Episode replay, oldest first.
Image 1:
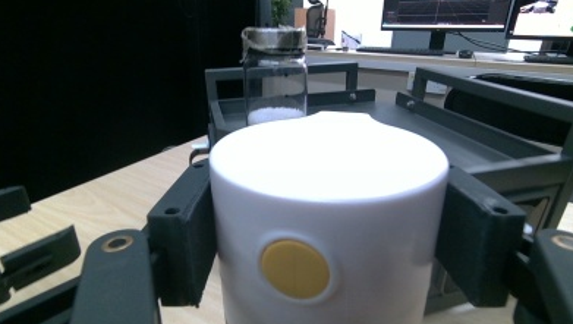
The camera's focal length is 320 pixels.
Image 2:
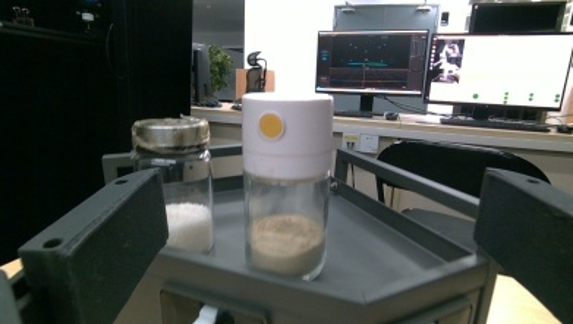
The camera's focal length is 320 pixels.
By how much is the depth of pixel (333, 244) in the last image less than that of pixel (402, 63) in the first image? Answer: 117.0 cm
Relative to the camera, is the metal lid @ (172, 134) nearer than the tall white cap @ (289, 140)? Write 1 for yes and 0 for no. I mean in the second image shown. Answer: 0
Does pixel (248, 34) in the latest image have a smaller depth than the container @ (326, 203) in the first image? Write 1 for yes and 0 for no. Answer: 0
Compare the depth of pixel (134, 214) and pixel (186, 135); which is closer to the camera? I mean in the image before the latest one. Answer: Pixel (134, 214)
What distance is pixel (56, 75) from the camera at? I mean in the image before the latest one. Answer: 122.2 cm
